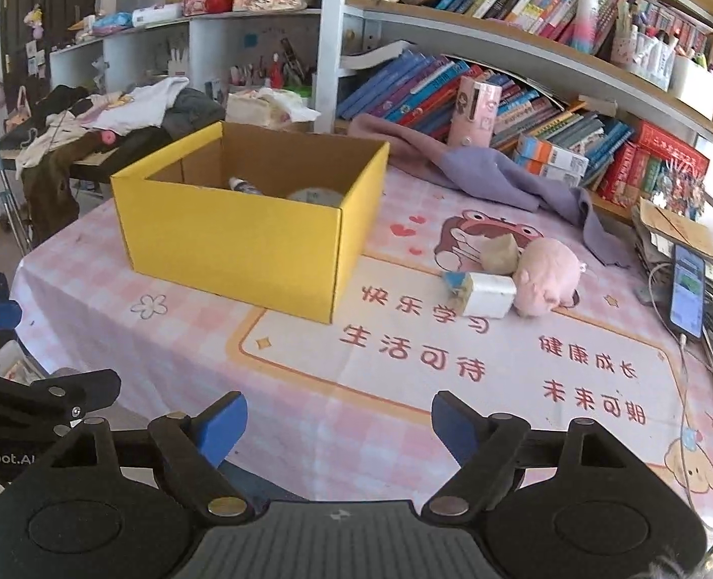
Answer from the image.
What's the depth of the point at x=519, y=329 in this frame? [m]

0.377 meters

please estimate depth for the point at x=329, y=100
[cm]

71.4 centimeters

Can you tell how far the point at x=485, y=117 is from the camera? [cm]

63.7 centimeters

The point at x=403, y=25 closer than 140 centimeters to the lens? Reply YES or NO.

YES

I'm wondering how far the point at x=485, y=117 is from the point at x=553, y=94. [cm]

19.8 centimeters

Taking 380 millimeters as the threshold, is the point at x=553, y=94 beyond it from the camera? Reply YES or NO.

YES

